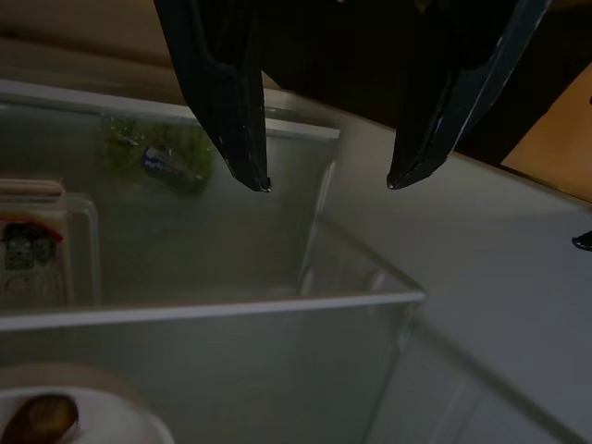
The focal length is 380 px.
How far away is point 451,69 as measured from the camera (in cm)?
6.8

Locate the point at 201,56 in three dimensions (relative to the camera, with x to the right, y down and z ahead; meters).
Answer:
(-0.017, -0.029, 0.067)

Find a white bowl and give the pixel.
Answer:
(83,413)

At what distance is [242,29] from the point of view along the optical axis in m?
0.07

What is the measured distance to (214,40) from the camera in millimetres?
67

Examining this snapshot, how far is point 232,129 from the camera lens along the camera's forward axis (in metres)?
0.08

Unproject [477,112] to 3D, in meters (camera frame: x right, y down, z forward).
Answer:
(0.038, -0.022, 0.079)

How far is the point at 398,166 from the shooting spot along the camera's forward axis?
4.08 inches

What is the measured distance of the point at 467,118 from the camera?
0.08m

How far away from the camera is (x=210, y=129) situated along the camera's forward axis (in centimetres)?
8.2

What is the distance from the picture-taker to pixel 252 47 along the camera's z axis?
0.247 feet
